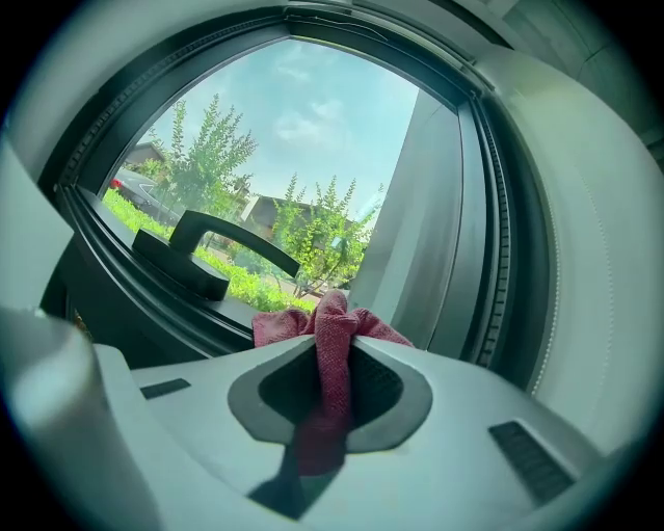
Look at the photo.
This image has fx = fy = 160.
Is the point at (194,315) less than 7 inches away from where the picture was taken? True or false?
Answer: true
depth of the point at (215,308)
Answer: around 4.1 inches
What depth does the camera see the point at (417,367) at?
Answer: around 2.2 inches
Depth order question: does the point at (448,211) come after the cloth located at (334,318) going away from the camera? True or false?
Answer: true
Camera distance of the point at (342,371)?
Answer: around 3.3 inches
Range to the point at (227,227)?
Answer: around 4.8 inches
